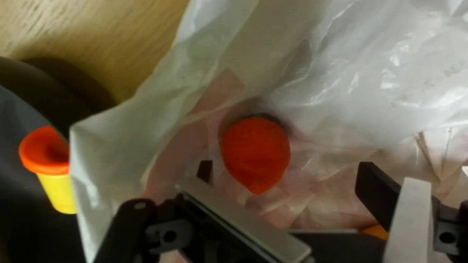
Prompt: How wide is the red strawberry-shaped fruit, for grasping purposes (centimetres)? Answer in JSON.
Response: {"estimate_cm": 4.5}

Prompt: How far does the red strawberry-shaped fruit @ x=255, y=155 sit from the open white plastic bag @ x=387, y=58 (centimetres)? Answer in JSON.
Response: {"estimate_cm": 9.2}

